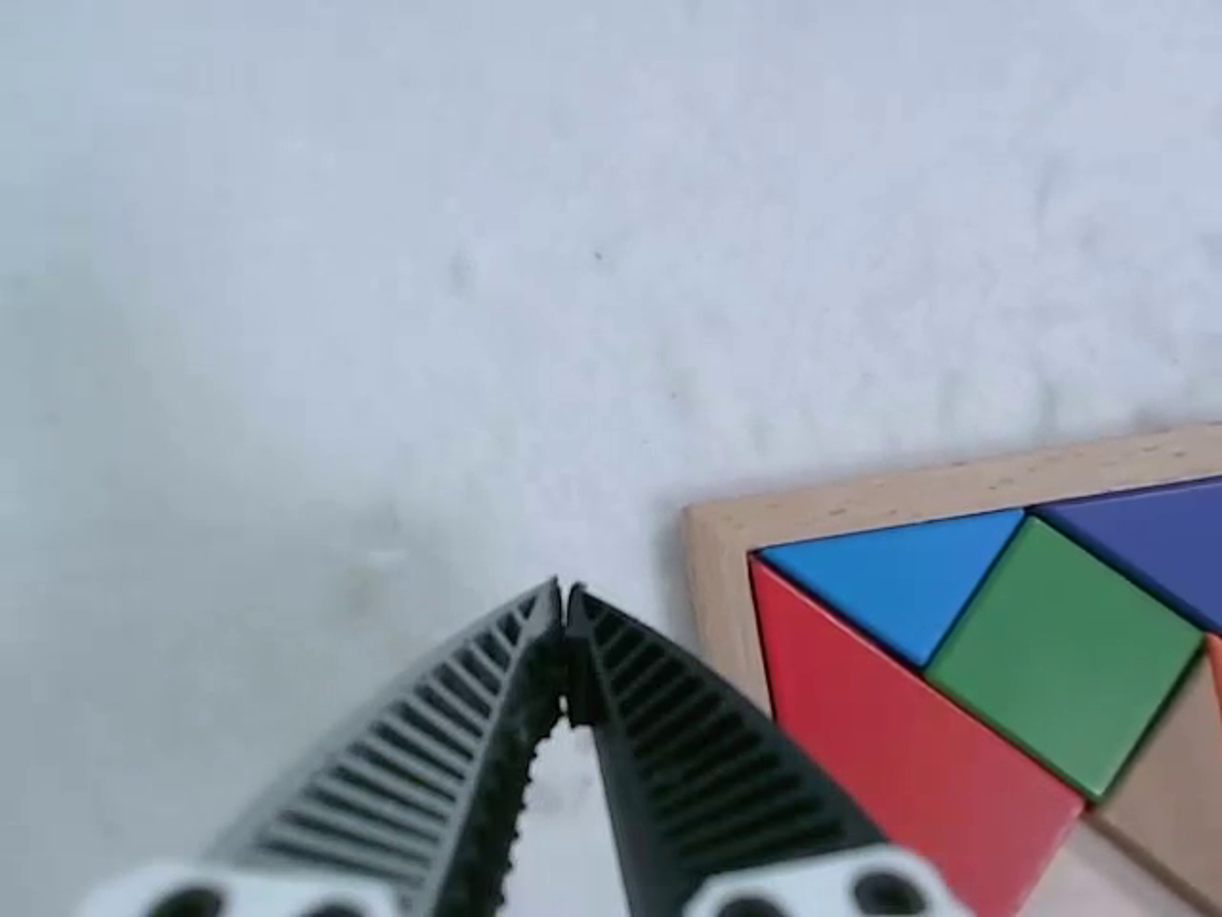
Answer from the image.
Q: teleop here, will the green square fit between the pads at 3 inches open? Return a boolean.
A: True
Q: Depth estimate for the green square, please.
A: Approximately 5.7 inches.
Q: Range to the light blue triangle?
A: Approximately 5.8 inches.
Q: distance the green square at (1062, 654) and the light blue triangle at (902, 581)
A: Approximately 1.1 inches.
